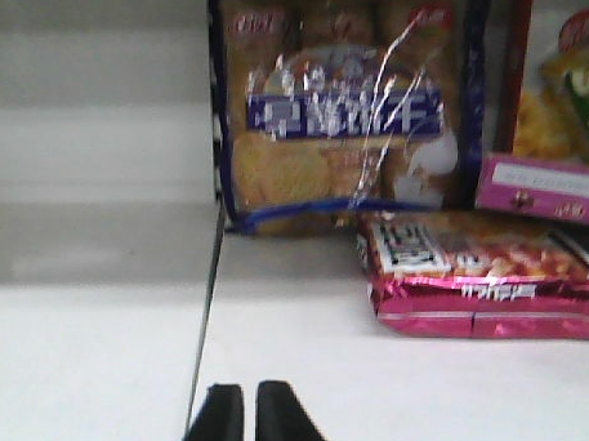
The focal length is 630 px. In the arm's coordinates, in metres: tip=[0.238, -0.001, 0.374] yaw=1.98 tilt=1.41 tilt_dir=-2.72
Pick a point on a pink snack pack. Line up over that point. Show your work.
Pink snack pack: at (494, 276)
Going straight down, the gripper lands at: (243, 430)
Gap right in the image ≈ 0.126 m
Gap up in the image ≈ 0.188 m
Image right, in the arm's axes = (cos(yaw), sin(yaw)) = (cos(1.98), sin(1.98)) = (-0.398, 0.917)
Image up, in the arm's axes = (-sin(yaw), cos(yaw)) = (-0.917, -0.398)
Move = gap right * image right + gap up * image up = 0.126 * (-0.398, 0.917) + 0.188 * (-0.917, -0.398) = (-0.223, 0.041) m
Goal = tip + move = (0.238, -0.001) + (-0.223, 0.041) = (0.015, 0.040) m
Distance to move = sqrt((-0.223)^2 + 0.041^2) = 0.227 m
Already lined up (within 0.02 m)? 0.227 >= 0.02, so no
